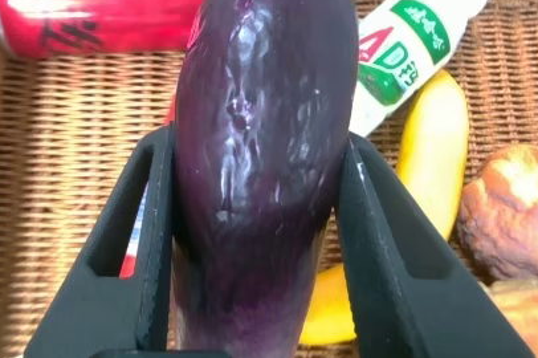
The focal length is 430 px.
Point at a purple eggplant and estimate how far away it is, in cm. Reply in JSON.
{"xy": [270, 60], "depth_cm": 9.1}
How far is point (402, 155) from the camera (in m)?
0.235
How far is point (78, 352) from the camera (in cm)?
6.5
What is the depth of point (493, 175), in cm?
20.8
